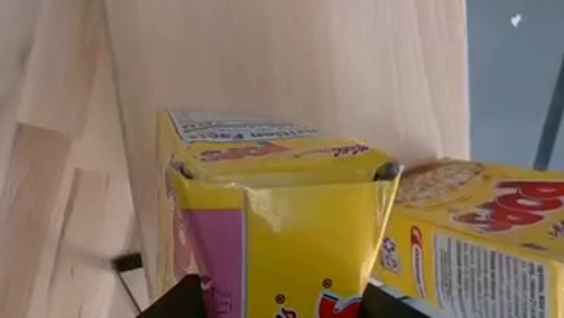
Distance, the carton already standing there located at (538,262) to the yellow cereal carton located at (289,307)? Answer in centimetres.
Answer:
11.8 cm
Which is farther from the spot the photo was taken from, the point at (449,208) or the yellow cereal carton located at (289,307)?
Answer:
the point at (449,208)
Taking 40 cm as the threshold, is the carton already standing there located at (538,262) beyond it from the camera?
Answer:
no
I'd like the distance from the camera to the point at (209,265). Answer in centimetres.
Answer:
8.4 cm
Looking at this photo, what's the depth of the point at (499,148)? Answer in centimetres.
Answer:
173.9 cm
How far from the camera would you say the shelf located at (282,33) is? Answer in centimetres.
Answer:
24.9 cm
